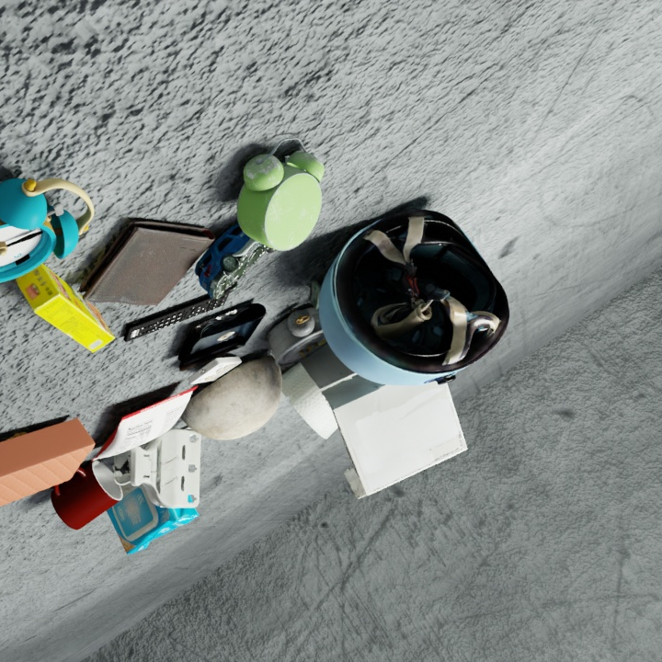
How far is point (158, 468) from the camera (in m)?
1.27
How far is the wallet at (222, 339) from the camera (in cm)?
109.9
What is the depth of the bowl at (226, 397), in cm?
131.7
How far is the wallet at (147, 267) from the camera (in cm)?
83.3
